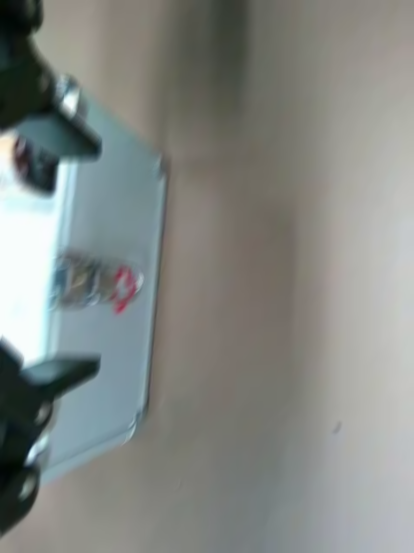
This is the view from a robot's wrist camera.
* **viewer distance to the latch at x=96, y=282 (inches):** 8.5
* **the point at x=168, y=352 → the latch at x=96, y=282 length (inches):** 4.2
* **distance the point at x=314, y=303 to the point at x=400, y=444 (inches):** 4.1
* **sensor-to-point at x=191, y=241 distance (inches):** 11.6
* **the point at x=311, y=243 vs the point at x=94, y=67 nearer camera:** point at x=311, y=243
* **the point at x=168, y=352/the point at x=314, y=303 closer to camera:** point at x=314, y=303
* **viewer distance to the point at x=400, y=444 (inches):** 8.4
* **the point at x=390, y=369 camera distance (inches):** 8.7
